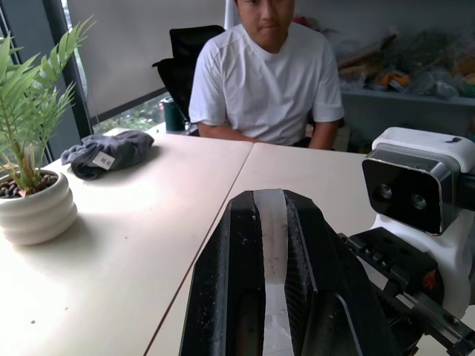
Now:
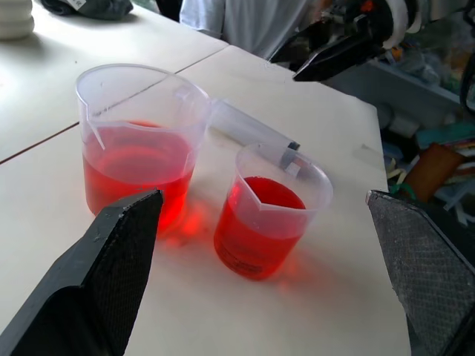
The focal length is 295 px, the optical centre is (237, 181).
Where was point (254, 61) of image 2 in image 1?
[282, 153]
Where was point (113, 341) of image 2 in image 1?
on the gripper
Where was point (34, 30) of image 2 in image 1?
[77, 212]
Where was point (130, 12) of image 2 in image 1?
[153, 145]
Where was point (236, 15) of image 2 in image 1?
[244, 104]
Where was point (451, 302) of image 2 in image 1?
on the gripper
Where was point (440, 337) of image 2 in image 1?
on the gripper
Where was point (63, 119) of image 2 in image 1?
[140, 335]
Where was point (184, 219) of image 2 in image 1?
out of view
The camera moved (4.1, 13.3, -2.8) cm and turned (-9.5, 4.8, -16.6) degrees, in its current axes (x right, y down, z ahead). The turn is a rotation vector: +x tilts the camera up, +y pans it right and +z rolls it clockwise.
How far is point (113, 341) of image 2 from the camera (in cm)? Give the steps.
Match in image 1: it moves with the camera, so can't triangulate
Depth by eye: about 6.5 cm
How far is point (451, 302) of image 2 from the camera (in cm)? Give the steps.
Match in image 1: it moves with the camera, so can't triangulate
Depth by eye: about 6.2 cm
